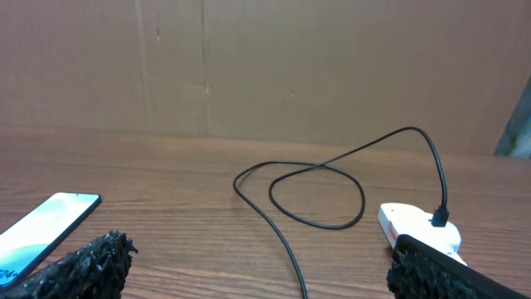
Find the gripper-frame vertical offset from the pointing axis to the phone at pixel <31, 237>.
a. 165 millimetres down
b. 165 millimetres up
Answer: a.
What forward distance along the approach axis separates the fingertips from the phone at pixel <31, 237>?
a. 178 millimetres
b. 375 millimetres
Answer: a.
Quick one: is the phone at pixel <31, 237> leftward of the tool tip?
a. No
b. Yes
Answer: b.
